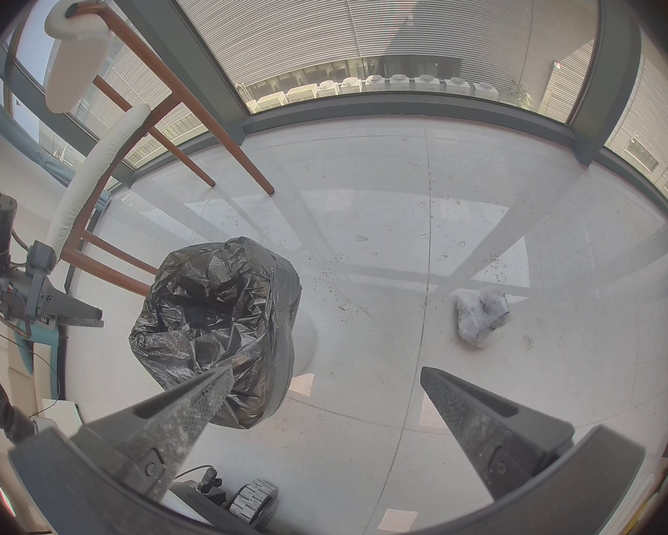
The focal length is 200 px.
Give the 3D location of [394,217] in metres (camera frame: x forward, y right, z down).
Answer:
(0.480, 0.153, -0.125)

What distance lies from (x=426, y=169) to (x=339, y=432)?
69.9cm

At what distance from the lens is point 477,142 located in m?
0.51

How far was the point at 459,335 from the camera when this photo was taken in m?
0.35

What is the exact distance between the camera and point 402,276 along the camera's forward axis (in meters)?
0.42

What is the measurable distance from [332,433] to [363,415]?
0.259ft

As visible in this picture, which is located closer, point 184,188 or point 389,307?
point 389,307

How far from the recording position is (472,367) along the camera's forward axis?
0.32m

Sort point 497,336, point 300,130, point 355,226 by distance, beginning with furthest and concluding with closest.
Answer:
point 300,130
point 355,226
point 497,336

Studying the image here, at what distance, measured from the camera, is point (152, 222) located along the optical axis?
0.77m

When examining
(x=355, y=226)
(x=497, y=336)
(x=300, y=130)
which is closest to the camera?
(x=497, y=336)

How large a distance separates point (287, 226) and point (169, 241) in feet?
1.84

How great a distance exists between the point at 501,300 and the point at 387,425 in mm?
317

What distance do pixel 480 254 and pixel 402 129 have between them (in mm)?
508

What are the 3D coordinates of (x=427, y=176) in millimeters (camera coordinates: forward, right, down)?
(505, 266, -259)

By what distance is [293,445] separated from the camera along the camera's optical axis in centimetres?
33.1

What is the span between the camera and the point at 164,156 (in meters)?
1.01

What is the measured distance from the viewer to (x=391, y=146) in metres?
0.58

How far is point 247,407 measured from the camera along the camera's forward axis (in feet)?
0.51

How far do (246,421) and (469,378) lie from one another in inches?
15.72

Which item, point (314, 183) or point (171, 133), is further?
point (171, 133)

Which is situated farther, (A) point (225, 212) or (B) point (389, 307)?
(A) point (225, 212)

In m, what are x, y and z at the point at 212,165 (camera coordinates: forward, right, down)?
(0.788, -0.573, -0.488)
